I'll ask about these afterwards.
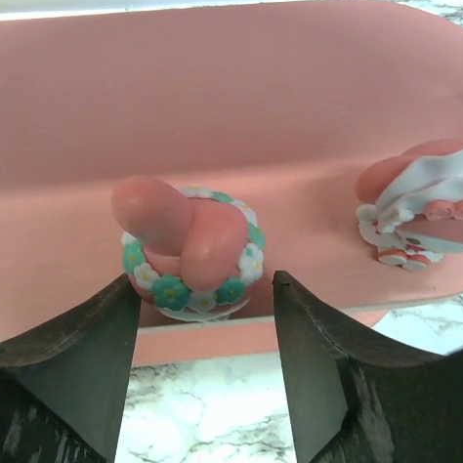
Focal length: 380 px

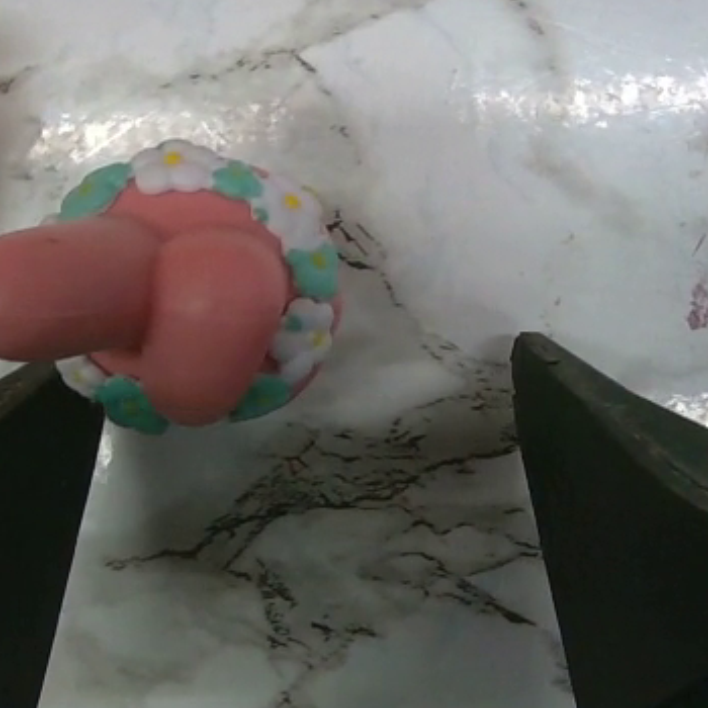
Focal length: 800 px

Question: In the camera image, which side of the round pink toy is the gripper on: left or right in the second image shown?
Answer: right

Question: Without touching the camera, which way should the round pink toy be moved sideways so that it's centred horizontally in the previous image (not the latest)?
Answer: left

